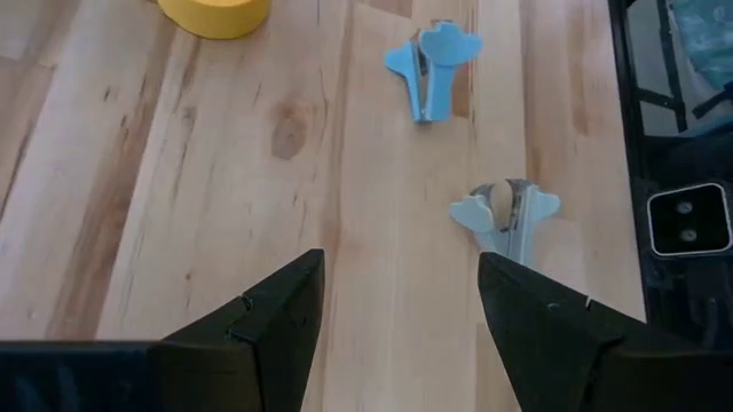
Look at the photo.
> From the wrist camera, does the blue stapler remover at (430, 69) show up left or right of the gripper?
right
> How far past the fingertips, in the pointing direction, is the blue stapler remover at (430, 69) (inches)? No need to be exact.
5
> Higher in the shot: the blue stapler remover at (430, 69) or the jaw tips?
the blue stapler remover at (430, 69)
